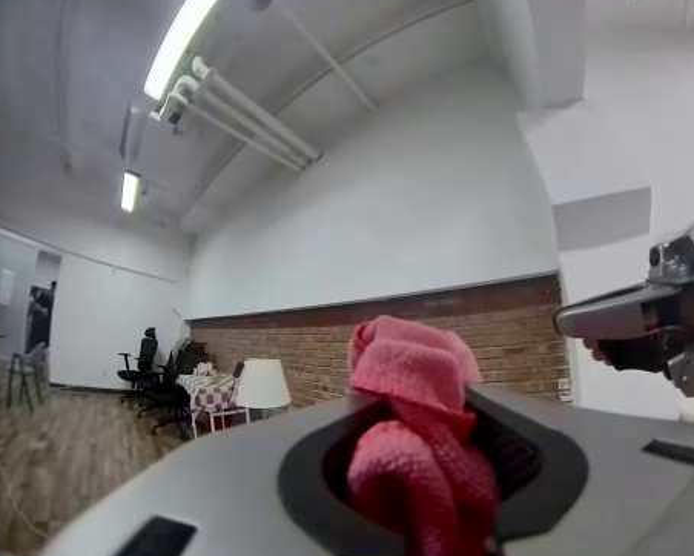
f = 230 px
[request] Which of the spot at pixel (x=426, y=160) and the cloth @ (x=413, y=363) is the camera farther from?
[reply] The spot at pixel (x=426, y=160), I'd say.
[request] Let me know the depth of the spot at pixel (x=226, y=106).
[reply] I'd say 1.473 m.
[request] Depth-wise, which is further back, the spot at pixel (x=444, y=410) or the spot at pixel (x=487, y=163)?
[reply] Farther: the spot at pixel (x=487, y=163)
[request] I'd like the distance from the camera to the spot at pixel (x=307, y=390).
[reply] That's 1.687 m.
[request] The spot at pixel (x=424, y=268) is how far from the camera?
[reply] 1.104 m, roughly.
[request] What's the distance to the spot at pixel (x=462, y=94) from the camera position?
[reply] Close to 1.149 m.
[request] How far from the spot at pixel (x=307, y=390) is the cloth @ (x=413, y=363)?
[reply] Somewhere around 1.829 m.
